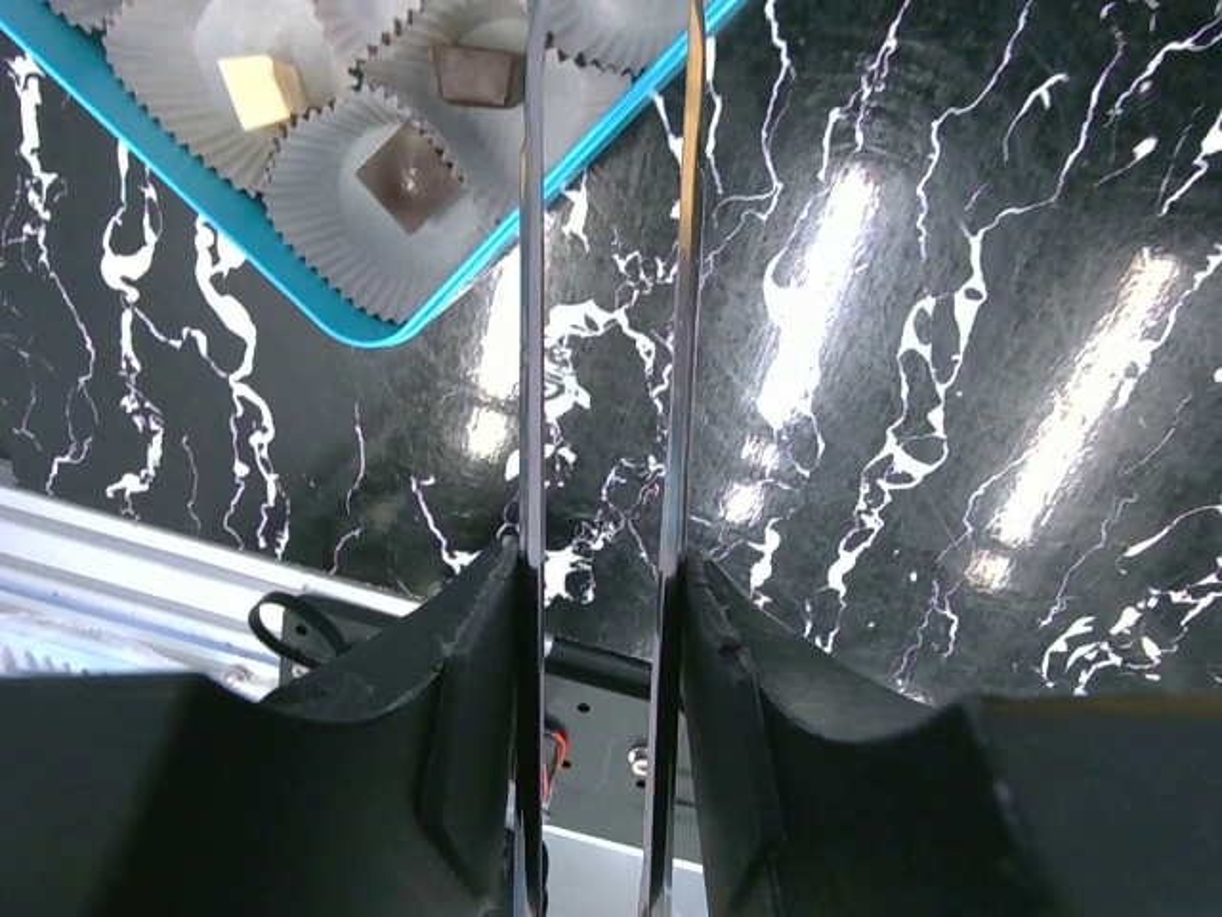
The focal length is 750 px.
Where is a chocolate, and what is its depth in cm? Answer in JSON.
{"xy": [409, 180], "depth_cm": 24.9}
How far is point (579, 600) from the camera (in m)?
0.342
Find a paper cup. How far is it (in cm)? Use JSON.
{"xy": [167, 46], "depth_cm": 22.9}
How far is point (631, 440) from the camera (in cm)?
30.5
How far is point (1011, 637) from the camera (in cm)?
32.7
